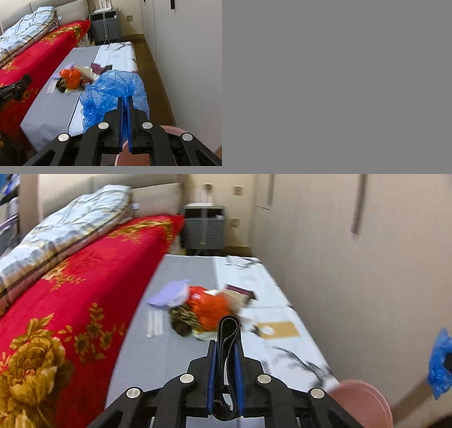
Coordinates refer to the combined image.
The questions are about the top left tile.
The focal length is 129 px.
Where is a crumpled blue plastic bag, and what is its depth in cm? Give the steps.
Position in the image: (112, 91)
Opposite edges: (80, 104), (145, 91)
Size in pixels = √((145 − 80)² + (104 − 91)²) = 66 px
True size ≈ 7.1 cm
Distance = focal length × true size / size in pixels = 129 × 7.1 / 66 = 13.9 cm
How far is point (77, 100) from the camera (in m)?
0.464
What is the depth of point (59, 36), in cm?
96.6
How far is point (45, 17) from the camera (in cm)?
118.9
